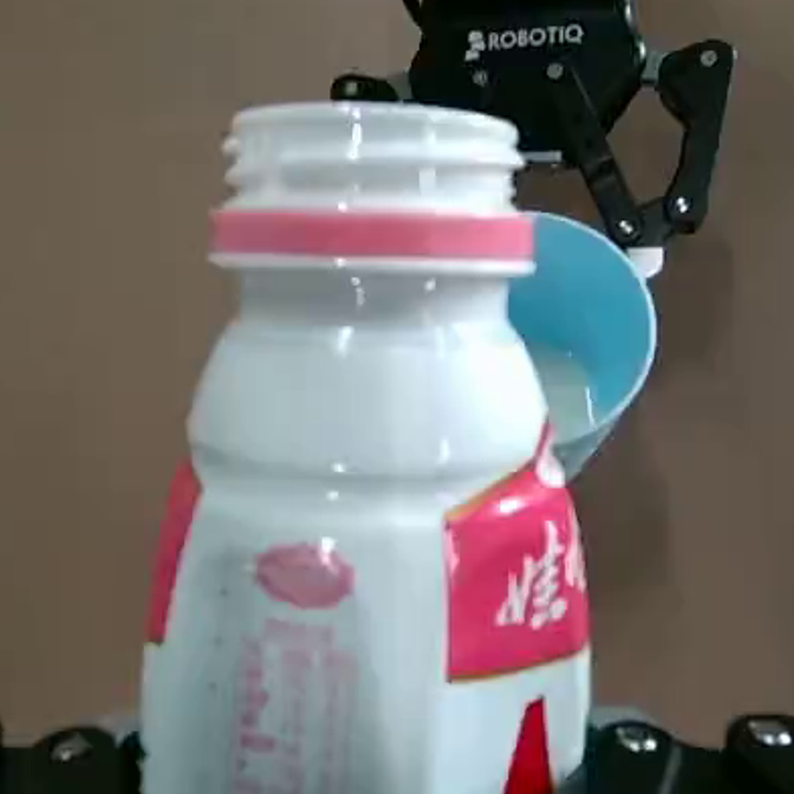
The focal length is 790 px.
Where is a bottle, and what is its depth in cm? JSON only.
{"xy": [365, 665], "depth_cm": 8.3}
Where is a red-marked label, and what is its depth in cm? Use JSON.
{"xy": [513, 558], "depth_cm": 8.8}
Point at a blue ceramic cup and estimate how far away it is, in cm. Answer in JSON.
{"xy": [582, 314], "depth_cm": 24.3}
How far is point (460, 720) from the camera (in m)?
0.087
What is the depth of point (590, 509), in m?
0.280
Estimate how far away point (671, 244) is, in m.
0.322
